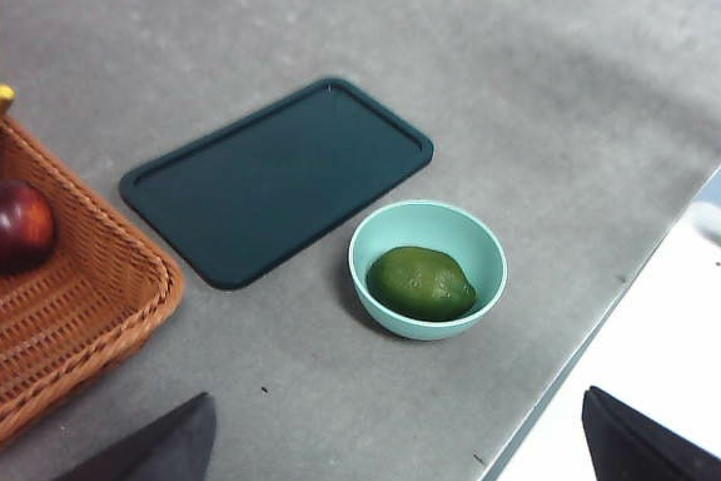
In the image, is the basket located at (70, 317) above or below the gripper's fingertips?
above
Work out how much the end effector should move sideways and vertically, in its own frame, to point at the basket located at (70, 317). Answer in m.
0.242m to the left and 0.108m down
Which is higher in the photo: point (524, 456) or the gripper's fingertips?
the gripper's fingertips
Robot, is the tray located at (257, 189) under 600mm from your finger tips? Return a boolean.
true
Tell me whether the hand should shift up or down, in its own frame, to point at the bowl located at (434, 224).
down
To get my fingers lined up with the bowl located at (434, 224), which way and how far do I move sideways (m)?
0.027m to the right
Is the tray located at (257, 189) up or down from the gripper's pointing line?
down
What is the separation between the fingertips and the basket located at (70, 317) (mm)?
381mm
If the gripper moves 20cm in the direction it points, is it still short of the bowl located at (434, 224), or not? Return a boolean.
true
